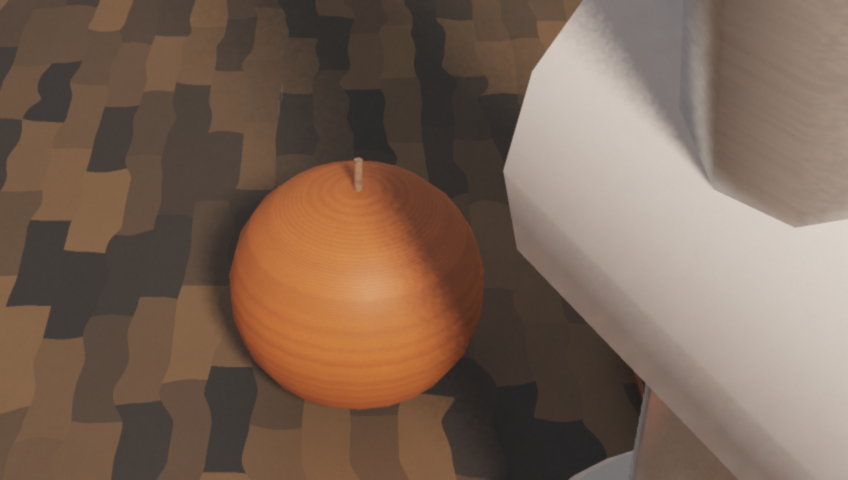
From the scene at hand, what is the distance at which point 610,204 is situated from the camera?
0.245 meters

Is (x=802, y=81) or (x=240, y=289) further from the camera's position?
(x=240, y=289)

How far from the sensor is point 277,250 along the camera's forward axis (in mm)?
390

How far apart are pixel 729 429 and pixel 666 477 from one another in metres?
0.046

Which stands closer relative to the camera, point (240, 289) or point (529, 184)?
point (529, 184)

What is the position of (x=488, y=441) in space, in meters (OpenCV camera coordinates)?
(0.020, 0.062, 0.418)

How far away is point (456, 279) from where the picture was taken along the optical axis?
1.297ft

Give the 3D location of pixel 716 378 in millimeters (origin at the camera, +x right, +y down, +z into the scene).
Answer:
(49, 23, 226)

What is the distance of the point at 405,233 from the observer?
389 mm

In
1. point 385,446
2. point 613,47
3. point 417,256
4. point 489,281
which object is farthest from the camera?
point 489,281

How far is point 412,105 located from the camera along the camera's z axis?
572 millimetres

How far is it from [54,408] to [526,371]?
0.492 ft

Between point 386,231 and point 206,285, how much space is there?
109 millimetres

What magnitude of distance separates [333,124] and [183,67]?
0.079m

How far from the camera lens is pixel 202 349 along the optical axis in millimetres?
447

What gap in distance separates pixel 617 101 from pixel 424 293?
15.2 cm

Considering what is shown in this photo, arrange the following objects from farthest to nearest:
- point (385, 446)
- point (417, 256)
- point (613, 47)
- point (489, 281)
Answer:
point (489, 281) > point (385, 446) > point (417, 256) > point (613, 47)

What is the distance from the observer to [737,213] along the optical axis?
22.1cm

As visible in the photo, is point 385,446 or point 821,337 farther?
point 385,446

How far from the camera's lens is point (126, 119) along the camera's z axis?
555 mm

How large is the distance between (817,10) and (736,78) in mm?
22

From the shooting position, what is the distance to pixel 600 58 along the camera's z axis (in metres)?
0.250

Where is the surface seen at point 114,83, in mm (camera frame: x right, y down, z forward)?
(-131, -66, 577)
